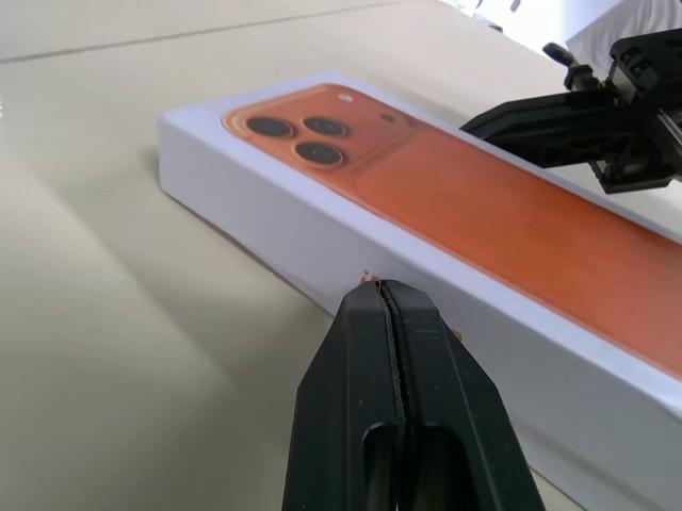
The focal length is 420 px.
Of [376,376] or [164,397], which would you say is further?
[164,397]

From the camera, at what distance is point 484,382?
64mm

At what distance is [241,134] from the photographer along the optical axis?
0.388ft

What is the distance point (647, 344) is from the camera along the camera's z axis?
91 mm

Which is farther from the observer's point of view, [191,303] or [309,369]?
[191,303]

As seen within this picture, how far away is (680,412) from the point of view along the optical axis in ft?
0.261

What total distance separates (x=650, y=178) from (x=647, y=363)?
0.411ft

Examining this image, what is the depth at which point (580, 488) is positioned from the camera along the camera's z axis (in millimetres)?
99

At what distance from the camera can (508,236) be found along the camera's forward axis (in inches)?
4.36

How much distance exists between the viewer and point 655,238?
138mm

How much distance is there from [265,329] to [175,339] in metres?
0.023

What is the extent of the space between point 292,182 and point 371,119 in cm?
5.8

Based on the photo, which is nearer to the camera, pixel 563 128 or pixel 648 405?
pixel 648 405

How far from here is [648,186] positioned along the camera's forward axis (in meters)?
0.183

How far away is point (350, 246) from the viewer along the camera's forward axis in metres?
0.102

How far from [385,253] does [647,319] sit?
6.4cm

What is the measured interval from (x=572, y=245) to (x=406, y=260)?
5.5cm

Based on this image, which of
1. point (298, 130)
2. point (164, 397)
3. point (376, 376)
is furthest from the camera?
point (298, 130)

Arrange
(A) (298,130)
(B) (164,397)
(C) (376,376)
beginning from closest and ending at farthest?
1. (C) (376,376)
2. (B) (164,397)
3. (A) (298,130)

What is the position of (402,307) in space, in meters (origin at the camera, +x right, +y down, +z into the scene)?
(0.011, 0.009, 0.078)

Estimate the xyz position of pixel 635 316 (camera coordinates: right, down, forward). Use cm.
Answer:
(6.9, 1.4, 9.7)

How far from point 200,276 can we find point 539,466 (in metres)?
0.102

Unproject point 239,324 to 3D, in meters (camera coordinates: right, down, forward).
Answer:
(-0.027, 0.018, 0.112)
